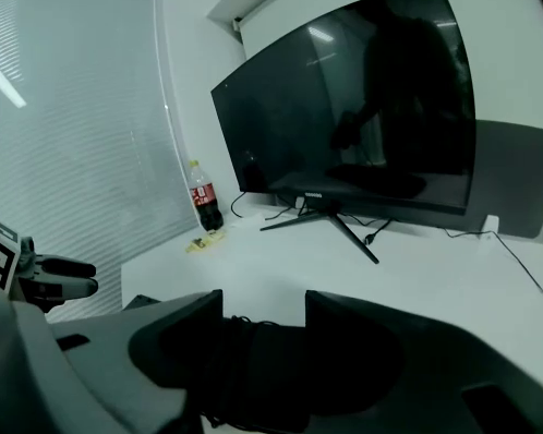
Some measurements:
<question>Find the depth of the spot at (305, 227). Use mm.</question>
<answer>475 millimeters</answer>
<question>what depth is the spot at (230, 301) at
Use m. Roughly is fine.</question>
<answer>0.27 meters</answer>
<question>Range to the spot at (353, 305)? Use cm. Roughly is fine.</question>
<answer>7 centimeters</answer>
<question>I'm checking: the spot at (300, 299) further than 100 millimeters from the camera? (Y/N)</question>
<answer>Y</answer>
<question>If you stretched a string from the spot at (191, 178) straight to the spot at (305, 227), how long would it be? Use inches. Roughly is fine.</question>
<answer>16 inches</answer>
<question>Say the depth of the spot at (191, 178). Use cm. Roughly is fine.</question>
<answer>52 centimeters</answer>
